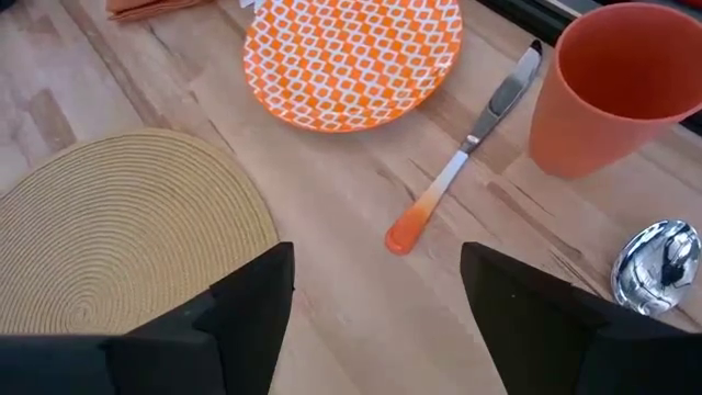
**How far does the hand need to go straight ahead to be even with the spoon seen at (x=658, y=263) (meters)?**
It's 0.097 m.

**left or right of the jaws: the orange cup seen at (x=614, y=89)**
From what I can see, right.

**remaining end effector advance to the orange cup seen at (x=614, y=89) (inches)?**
Around 6.0 in to go.

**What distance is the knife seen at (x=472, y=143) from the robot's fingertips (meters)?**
0.217 m in a straight line.

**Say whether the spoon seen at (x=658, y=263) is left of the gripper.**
No.

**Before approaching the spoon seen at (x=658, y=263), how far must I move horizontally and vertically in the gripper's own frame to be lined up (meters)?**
You'd move 0.184 m right and 0.060 m down.

